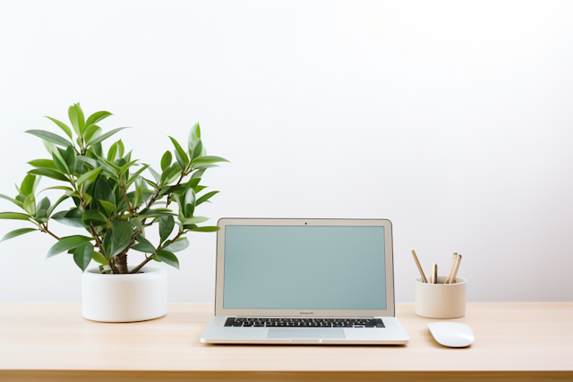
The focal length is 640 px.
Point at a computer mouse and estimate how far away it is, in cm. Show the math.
Pixel: (451, 334)
Edge pixels: (428, 328), (474, 338)
Size in pixels = sqrt((474 - 428)^2 + (338 - 328)^2) = 47 px
Real size: about 7.6 cm
Distance = focal length * real size / size in pixels = 640 * 7.6 / 47 = 103.5 cm
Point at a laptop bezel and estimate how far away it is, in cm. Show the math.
Pixel: (304, 312)
Edge pixels: (217, 269), (392, 267)
Size in pixels = sqrt((392 - 217)^2 + (269 - 267)^2) = 175 px
Real size: about 32.5 cm
Distance = focal length * real size / size in pixels = 640 * 32.5 / 175 = 118.9 cm
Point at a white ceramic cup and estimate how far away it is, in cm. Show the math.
Pixel: (440, 298)
Edge pixels: (414, 298), (465, 299)
Size in pixels = sqrt((465 - 414)^2 + (299 - 298)^2) = 51 px
Real size: about 9.4 cm
Distance = focal length * real size / size in pixels = 640 * 9.4 / 51 = 118.0 cm
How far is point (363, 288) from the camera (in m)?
1.180
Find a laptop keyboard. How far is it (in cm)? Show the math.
Pixel: (302, 322)
Edge pixels: (225, 322), (382, 322)
Size in pixels = 382 - 225 = 157 px
Real size: about 27.7 cm
Distance = focal length * real size / size in pixels = 640 * 27.7 / 157 = 112.9 cm
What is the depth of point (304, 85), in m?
1.442
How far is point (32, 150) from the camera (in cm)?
145.2
